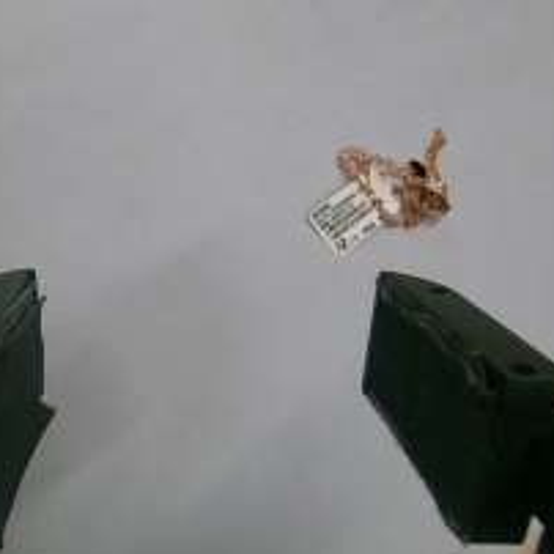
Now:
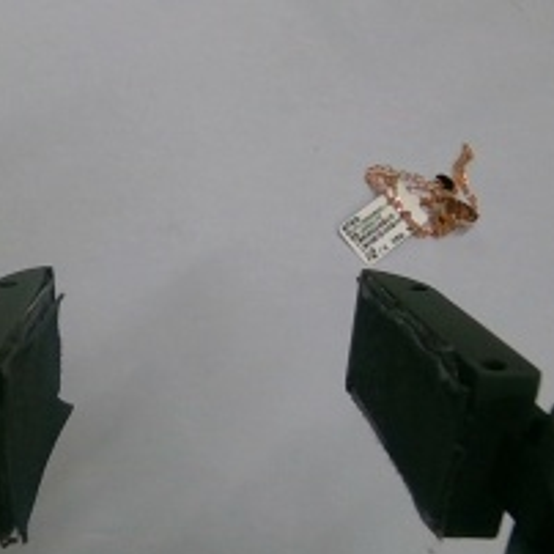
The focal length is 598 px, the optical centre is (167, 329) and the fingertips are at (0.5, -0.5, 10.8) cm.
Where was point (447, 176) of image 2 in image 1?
[419, 163]
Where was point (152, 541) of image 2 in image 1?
[129, 546]
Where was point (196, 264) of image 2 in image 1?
[157, 251]
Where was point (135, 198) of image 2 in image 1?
[90, 176]
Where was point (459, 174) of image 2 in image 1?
[431, 160]
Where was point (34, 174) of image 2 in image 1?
out of view
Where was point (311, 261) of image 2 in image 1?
[280, 251]
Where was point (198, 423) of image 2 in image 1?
[168, 424]
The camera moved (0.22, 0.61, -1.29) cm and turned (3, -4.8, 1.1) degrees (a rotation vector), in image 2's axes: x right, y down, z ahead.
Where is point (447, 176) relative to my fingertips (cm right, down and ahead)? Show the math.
Match in image 1: (419, 163)
Lens distortion: small
With the camera's turn undone = (419, 163) rotated by (-3, 4.8, -1.1) degrees = (473, 185)
Shift in x = 473 - 447 = 26 px
Pixels from centre = 473 - 167 = 306 px
Depth = (focal length * move right - pixels from centre * move ahead) / shift = (598 * 0.22 - 306 * (-1.29)) / 26 = (131.56 - (-394.74)) / 26 = 526.3 / 26 = 20.2 cm
Right of the camera = (x - centre x) * depth / focal length = (447 - 167) * 20.2 / 598 = 9.5 cm
Down from the camera = (y - centre y) * depth / focal length = (176 - 329) * 20.2 / 598 = -5.2 cm
From the fingertips = (right, down, depth) - fingertips = (9.5, -5.2, 20.2) - (0.5, -0.5, 10.8) = (9.0, -4.7, 9.4) cm
Between the fingers? no
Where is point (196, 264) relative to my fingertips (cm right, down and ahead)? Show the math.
Match in image 1: (157, 251)
Lens distortion: small
With the camera's turn undone = (157, 251) rotated by (-3, 4.8, -1.1) degrees = (206, 282)
Shift in y = 282 - 264 = 18 px
Pixels from centre = 282 - 329 = -47 px
Depth = (focal length * move down - pixels from centre * move ahead) / shift = (598 * 0.61 - (-47) * (-1.29)) / 18 = (364.78 - 60.63) / 18 = 304.15 / 18 = 16.9 cm
Right of the camera = (x - centre x) * depth / focal length = (196 - 167) * 16.9 / 598 = 0.8 cm
Down from the camera = (y - centre y) * depth / focal length = (264 - 329) * 16.9 / 598 = -1.8 cm
From the fingertips = (right, down, depth) - fingertips = (0.8, -1.8, 16.9) - (0.5, -0.5, 10.8) = (0.3, -1.3, 6.1) cm
Between the fingers? no
